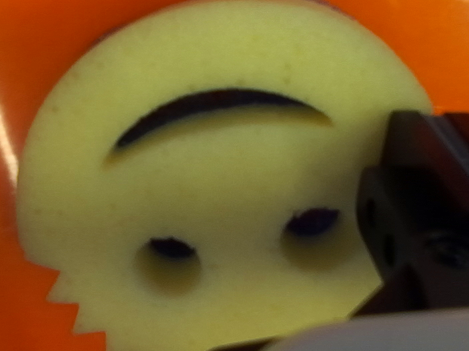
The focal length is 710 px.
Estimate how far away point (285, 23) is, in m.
0.148
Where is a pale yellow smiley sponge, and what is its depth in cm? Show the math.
Position in the image: (204, 142)
Opposite edges: (38, 264), (418, 84)
Size in the image = √((418 - 38)² + (264 - 84)²) = 420 px
Physical size ≈ 9.7 cm
Depth = focal length · physical size / size in the image = 710 · 9.7 / 420 = 16.4 cm
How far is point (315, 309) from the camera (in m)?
0.178
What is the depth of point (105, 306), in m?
0.181
